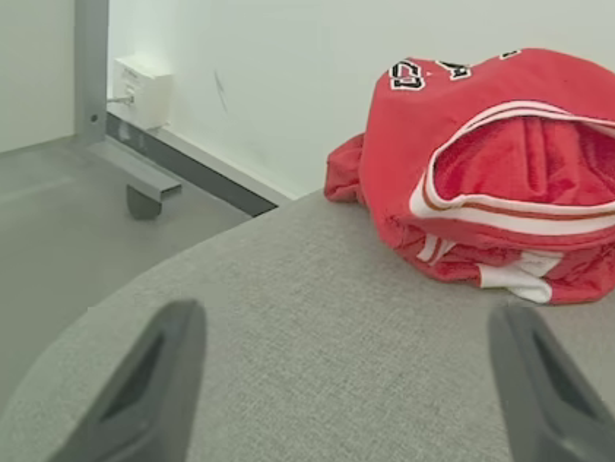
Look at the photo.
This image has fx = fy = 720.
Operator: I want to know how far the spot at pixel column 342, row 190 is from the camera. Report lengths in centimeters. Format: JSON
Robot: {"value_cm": 45.1}
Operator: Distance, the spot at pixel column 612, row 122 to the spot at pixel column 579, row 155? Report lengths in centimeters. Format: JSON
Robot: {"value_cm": 4.3}
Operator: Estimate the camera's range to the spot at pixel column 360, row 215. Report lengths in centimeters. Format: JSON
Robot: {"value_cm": 44.2}
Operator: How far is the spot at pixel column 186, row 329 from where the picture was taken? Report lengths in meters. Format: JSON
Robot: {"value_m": 0.098}
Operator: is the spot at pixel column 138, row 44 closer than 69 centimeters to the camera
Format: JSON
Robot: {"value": false}
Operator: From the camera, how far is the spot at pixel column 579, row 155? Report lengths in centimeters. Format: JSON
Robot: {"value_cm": 37.6}
